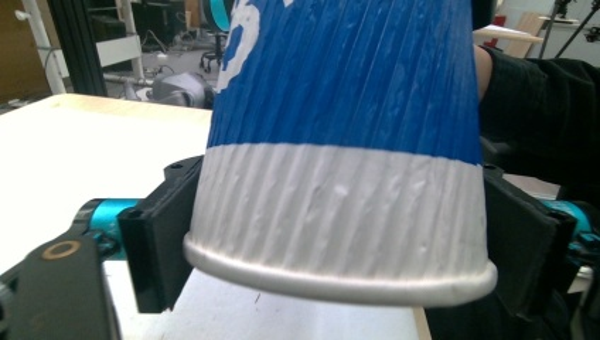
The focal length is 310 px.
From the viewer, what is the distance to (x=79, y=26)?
1055 mm

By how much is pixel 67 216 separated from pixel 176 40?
12.076 feet

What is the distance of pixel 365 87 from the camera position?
0.060 meters

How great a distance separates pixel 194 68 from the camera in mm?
2869

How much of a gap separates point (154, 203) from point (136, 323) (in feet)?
0.553

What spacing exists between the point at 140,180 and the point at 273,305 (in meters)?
0.209

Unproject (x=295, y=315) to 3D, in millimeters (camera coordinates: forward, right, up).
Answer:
(211, -4, -100)

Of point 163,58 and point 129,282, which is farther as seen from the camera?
point 163,58

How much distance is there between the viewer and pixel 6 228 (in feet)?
0.838

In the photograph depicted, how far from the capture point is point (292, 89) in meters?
0.063

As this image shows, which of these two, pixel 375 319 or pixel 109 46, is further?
pixel 109 46

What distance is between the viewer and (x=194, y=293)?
0.719 ft

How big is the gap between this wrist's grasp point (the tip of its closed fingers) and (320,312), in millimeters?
138

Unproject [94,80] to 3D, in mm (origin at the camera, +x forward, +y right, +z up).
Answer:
(1145, -775, 338)

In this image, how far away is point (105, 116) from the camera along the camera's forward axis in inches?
18.31

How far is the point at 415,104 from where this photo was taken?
0.061 meters

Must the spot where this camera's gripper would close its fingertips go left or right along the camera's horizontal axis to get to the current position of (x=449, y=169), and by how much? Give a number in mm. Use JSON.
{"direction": "right", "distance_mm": 20}

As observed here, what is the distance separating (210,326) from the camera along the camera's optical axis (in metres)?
0.199

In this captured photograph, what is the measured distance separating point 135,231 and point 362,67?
0.198ft

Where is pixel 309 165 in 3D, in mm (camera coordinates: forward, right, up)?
(60, 2, 1)

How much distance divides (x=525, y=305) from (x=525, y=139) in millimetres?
267

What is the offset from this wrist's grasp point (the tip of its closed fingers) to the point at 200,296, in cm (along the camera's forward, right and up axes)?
(10.4, -8.1, -8.3)

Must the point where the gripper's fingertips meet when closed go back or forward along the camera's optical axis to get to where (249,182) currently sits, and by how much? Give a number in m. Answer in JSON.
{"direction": "back", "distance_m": 0.050}

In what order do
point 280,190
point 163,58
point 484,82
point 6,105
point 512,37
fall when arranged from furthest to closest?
point 163,58 > point 512,37 > point 6,105 > point 484,82 > point 280,190

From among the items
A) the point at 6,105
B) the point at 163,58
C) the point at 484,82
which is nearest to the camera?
the point at 484,82

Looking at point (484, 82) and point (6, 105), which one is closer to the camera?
point (484, 82)

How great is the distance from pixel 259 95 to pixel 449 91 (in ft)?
0.130
